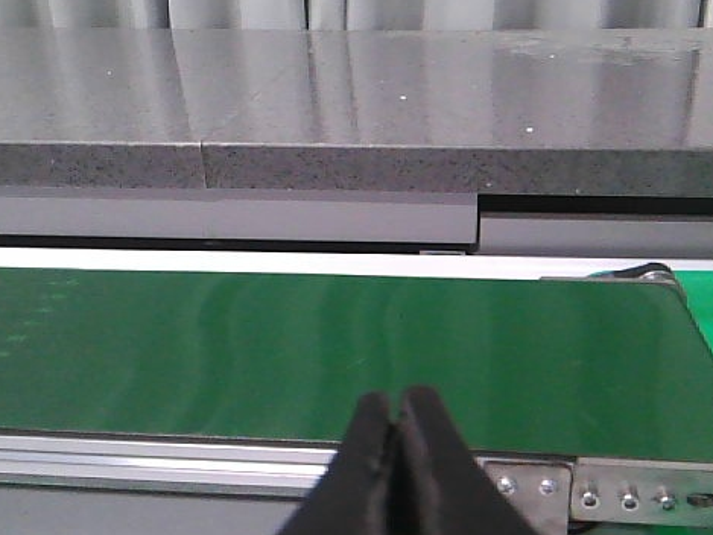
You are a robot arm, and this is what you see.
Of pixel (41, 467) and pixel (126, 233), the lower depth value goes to pixel (41, 467).
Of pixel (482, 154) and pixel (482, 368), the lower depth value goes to pixel (482, 368).
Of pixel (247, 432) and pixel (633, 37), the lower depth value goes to pixel (247, 432).
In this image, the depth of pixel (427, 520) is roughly 7.9 cm.
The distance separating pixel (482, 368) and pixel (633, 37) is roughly 86.1 cm.
